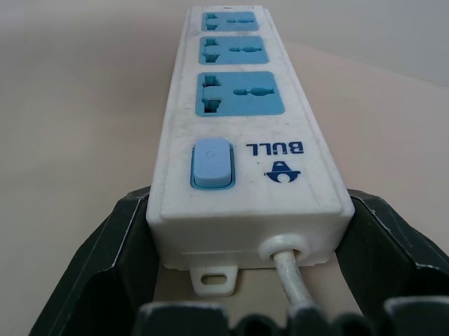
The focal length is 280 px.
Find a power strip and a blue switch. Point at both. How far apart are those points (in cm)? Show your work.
Power strip: pixel (248, 188), depth: about 7.6 cm
Blue switch: pixel (212, 152), depth: about 8.2 cm
Offset across the image: about 1.4 cm
Depth offset = 8.2 - 7.6 = 0.6 cm
Total distance = sqrt(offset across the image^2 + depth offset^2) = sqrt(1.4^2 + 0.6^2) = 1.5 cm
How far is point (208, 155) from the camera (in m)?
0.081
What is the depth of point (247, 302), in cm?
9.3
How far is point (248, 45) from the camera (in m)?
0.142
